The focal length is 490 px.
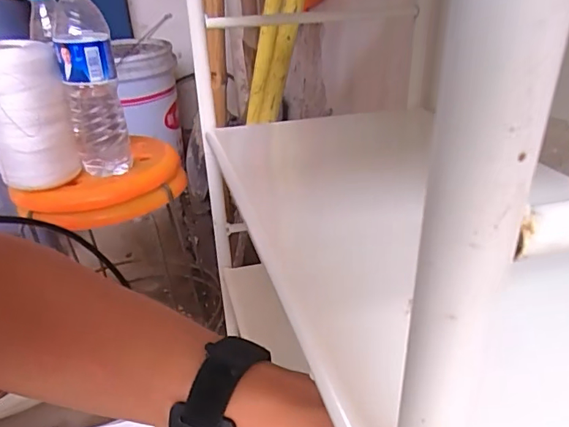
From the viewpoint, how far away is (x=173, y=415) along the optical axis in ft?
0.769

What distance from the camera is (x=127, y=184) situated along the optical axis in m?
0.634

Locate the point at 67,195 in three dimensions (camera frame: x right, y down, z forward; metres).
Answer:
(-0.266, -0.020, 0.606)

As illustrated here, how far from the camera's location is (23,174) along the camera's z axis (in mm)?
593

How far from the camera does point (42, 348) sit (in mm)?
251

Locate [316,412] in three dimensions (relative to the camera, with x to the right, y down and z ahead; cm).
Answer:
(1.5, 9.5, 22.7)

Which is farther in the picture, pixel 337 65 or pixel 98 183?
pixel 337 65

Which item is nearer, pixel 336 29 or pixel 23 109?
pixel 23 109

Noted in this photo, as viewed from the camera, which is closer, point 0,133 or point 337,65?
point 0,133

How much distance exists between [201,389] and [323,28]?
0.736m

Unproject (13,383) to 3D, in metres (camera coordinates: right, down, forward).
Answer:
(-0.147, 0.093, 0.258)

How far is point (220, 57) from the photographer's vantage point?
0.977m

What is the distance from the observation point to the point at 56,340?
252mm

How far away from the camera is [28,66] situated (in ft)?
1.840

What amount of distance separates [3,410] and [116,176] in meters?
0.345

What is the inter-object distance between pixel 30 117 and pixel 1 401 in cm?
37.3

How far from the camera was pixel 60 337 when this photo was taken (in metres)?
0.253

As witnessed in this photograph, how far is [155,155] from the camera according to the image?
69.4 centimetres

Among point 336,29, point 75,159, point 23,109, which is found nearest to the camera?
point 23,109

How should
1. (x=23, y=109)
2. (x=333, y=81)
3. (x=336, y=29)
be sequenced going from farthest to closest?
(x=333, y=81), (x=336, y=29), (x=23, y=109)

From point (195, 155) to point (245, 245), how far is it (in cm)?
54.7

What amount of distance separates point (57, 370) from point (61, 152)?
42.3cm
